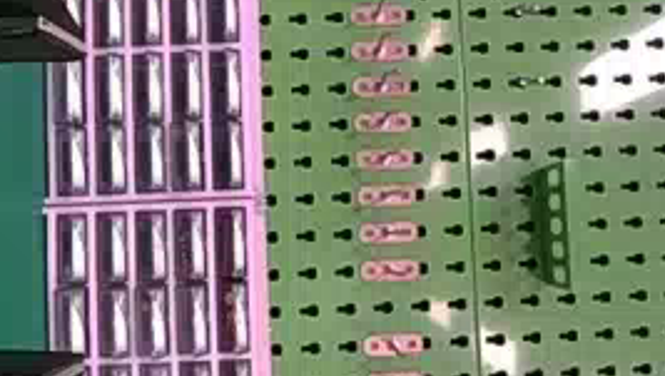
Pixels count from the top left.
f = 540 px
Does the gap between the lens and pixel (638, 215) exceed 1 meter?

Nope.

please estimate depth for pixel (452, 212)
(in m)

0.728 meters.

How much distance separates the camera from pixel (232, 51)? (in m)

0.578 meters.

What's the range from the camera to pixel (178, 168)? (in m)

0.577 meters.

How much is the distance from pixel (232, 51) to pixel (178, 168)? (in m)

0.138 meters.

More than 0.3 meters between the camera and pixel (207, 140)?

Yep.

